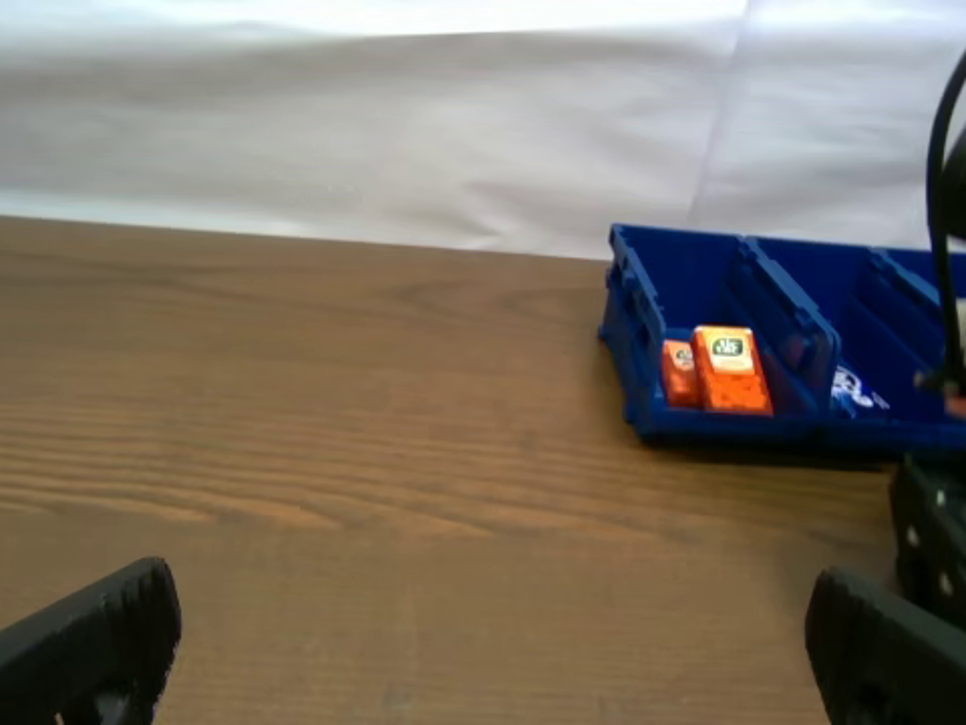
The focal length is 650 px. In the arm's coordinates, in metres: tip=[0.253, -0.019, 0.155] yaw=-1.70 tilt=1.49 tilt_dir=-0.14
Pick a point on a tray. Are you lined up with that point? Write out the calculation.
Tray: at (657, 403)
Going straight down, the gripper lands: below the picture
Offset right in the picture ~ 0.095 m
Offset up in the picture ~ 0.237 m
Picture right, in the arm's axes = (cos(yaw), sin(yaw)) = (cos(-1.70), sin(-1.70)) = (-0.129, -0.992)
Picture up, in the arm's axes = (-sin(yaw), cos(yaw)) = (0.992, -0.129)
Move = offset right * picture right + offset up * picture up = 0.095 * (-0.129, -0.992) + 0.237 * (0.992, -0.129) = (0.223, -0.125) m
Target = tip + move = (0.253, -0.019) + (0.223, -0.125) = (0.476, -0.144) m
Distance to move = sqrt(0.223**2 + (-0.125)**2) = 0.256 m
Lined up (within 0.02 m)? 0.256 >= 0.02, so no
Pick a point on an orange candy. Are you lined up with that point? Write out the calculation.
Orange candy: at (723, 371)
Going straight down, the gripper lands: below the picture
Offset right in the picture ~ 0.140 m
Offset up in the picture ~ 0.272 m
Picture right, in the arm's axes = (cos(yaw), sin(yaw)) = (cos(-1.70), sin(-1.70)) = (-0.129, -0.992)
Picture up, in the arm's axes = (-sin(yaw), cos(yaw)) = (0.992, -0.129)
Move = offset right * picture right + offset up * picture up = 0.140 * (-0.129, -0.992) + 0.272 * (0.992, -0.129) = (0.252, -0.174) m
Target = tip + move = (0.253, -0.019) + (0.252, -0.174) = (0.505, -0.193) m
Distance to move = sqrt(0.252**2 + (-0.174)**2) = 0.306 m
Lined up (within 0.02 m)? 0.306 >= 0.02, so no
